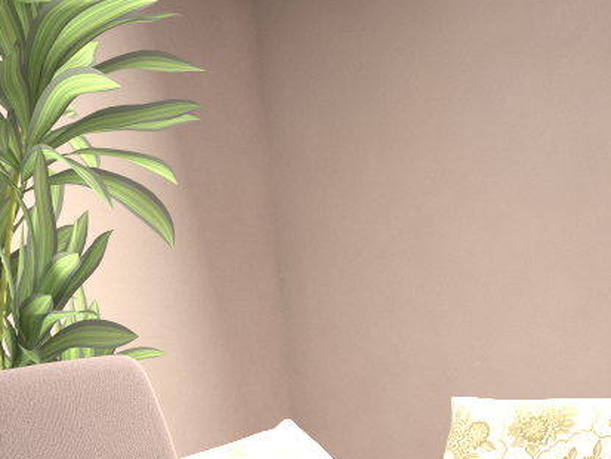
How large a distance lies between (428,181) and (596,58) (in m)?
0.63

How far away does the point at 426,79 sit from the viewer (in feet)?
14.3

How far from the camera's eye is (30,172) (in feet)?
8.29

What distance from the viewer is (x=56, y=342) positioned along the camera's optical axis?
2398 millimetres

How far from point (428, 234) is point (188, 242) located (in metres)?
0.79

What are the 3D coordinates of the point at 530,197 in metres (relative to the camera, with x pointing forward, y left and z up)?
(4.22, -0.69, 0.09)

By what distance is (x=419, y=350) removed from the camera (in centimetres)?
438

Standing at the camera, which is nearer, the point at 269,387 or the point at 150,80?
the point at 150,80

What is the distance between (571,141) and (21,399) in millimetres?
2590

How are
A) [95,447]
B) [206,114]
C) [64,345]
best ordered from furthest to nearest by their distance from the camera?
[206,114] > [64,345] > [95,447]

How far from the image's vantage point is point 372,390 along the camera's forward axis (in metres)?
4.46

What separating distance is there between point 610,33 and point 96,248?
2253 millimetres

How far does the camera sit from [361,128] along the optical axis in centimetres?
448

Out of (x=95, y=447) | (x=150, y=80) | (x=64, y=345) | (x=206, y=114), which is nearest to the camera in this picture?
(x=95, y=447)

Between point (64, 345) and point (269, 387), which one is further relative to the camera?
point (269, 387)

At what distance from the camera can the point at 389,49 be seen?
4.43 metres

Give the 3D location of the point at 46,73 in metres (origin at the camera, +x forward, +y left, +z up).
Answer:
(2.55, 0.47, 0.28)

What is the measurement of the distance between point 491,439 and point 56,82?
1.06 metres

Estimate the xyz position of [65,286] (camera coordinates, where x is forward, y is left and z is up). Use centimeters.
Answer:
(232, 41, -10)

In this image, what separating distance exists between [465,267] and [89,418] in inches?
95.5

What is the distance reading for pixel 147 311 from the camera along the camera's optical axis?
3.87m

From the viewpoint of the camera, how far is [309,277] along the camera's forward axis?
4563 mm

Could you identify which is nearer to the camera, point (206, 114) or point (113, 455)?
point (113, 455)
